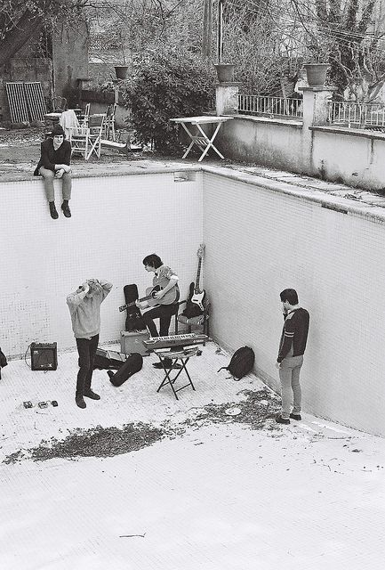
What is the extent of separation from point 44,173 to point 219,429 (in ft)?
15.0

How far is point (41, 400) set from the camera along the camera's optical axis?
10.2 meters

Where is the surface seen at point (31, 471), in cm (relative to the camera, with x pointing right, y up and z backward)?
(-168, -194, -805)

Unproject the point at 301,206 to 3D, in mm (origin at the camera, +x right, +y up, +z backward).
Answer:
(1325, 953, -9352)

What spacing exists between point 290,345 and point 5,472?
11.0 feet

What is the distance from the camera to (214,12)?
23.3 m

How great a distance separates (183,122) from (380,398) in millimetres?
6896

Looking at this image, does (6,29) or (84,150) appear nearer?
(84,150)

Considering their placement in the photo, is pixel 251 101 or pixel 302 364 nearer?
pixel 302 364

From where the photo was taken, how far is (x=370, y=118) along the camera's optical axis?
432 inches

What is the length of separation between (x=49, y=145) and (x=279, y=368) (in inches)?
190

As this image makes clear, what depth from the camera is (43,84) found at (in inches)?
775

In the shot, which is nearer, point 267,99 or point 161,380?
point 161,380

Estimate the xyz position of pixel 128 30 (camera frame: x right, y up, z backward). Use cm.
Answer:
(-216, 856, -2603)

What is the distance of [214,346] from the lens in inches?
480

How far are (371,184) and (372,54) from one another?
8906 mm

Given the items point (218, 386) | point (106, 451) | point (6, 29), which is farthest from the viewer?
point (6, 29)

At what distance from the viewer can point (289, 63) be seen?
19.0 metres

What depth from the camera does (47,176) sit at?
36.3 ft

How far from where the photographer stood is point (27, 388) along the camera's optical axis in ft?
34.7

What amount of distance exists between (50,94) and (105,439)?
509 inches

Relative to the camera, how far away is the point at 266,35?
66.2 feet

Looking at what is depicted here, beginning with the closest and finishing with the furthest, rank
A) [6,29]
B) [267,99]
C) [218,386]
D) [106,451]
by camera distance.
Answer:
1. [106,451]
2. [218,386]
3. [267,99]
4. [6,29]
